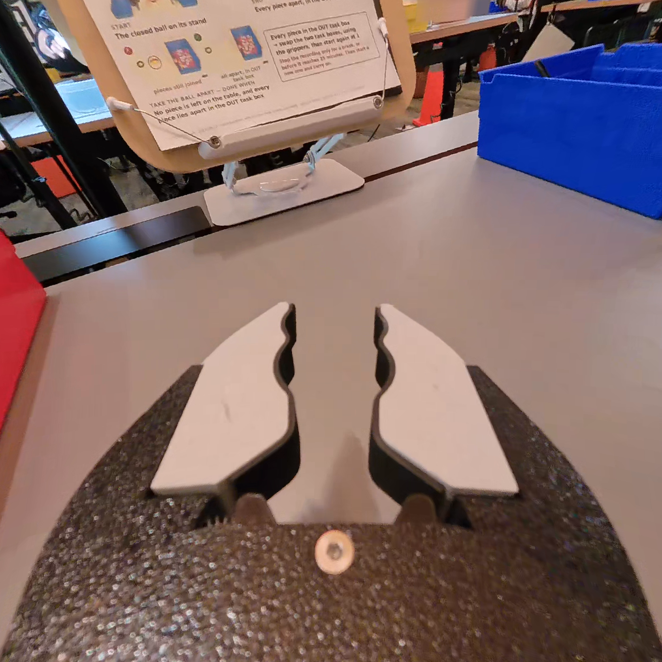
* **measured depth of the surface at (63, 8) (m):** 0.276
* **greater camera distance (the surface at (77, 258), the surface at (568, 105)):** surface at (77, 258)
* **shallower of the surface at (157, 475) and the surface at (337, 329):** surface at (157, 475)
* **distance from camera to the surface at (356, 408) (m):** 0.203
* **camera-to-surface at (498, 185) distance (m):** 0.408
* **measured distance the surface at (77, 258) to the surface at (356, 408) (m):** 0.425
